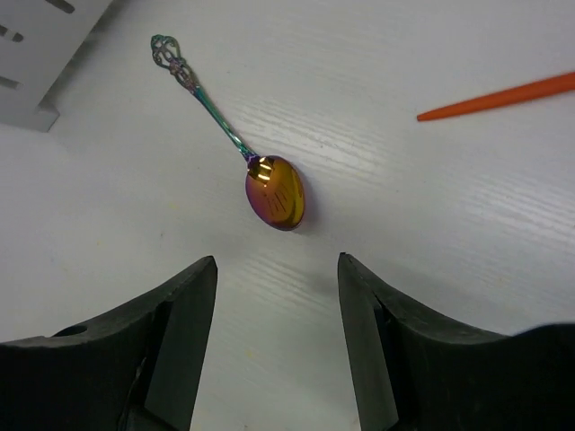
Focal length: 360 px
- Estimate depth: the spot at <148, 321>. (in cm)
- Looks like 8.2 centimetres.
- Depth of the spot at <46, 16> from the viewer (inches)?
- 8.2 inches, roughly.
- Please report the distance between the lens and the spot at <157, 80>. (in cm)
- It's roughly 24.0 centimetres from the lens.
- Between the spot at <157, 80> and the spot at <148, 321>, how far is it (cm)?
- I'd say 20.5 centimetres.
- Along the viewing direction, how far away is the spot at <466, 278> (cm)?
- That's 18.7 centimetres.
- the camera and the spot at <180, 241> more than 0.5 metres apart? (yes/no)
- no
